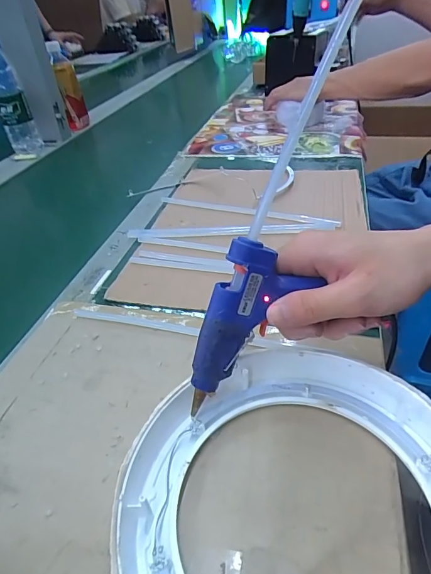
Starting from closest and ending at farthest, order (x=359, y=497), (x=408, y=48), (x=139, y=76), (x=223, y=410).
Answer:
(x=359, y=497), (x=223, y=410), (x=408, y=48), (x=139, y=76)

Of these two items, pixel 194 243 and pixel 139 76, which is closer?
pixel 194 243

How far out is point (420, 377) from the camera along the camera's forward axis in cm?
100.6

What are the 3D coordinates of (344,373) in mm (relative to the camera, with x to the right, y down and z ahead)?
(100, 67, 301)

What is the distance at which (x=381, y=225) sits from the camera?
0.803 m

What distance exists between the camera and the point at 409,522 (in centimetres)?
30.0

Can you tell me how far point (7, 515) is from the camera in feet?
0.832

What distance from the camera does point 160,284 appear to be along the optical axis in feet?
1.437

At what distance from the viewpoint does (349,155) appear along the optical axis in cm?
68.9

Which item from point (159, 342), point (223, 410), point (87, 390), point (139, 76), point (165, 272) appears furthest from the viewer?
point (139, 76)

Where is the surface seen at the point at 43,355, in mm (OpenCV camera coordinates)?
(-161, 64, 364)

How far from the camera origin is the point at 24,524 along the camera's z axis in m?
0.249

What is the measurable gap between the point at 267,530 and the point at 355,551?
0.051 m

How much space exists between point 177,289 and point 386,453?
25.4 cm

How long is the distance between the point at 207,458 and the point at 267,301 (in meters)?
0.123

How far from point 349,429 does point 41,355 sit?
276 mm

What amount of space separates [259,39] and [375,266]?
7.941 feet

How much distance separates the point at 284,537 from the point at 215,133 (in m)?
0.792

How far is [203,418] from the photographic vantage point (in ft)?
0.932

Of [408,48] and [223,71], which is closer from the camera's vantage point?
[408,48]

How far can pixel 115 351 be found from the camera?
0.363 meters

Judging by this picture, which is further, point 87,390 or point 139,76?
point 139,76

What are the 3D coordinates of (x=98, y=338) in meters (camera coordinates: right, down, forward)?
(-0.114, 0.050, 0.377)
